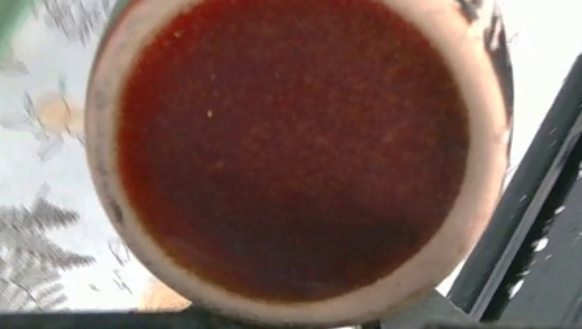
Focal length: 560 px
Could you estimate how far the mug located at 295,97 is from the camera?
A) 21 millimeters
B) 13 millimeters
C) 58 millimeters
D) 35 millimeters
C) 58 millimeters
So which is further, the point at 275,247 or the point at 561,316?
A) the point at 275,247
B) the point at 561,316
B) the point at 561,316
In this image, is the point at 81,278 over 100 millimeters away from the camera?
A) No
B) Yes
B) Yes
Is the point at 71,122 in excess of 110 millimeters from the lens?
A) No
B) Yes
B) Yes
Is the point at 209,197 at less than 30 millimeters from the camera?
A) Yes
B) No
B) No
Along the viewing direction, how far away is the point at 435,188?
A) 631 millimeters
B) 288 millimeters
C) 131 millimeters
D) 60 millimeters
D) 60 millimeters
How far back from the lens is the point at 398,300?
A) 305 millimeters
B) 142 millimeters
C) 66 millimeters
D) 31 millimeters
C) 66 millimeters
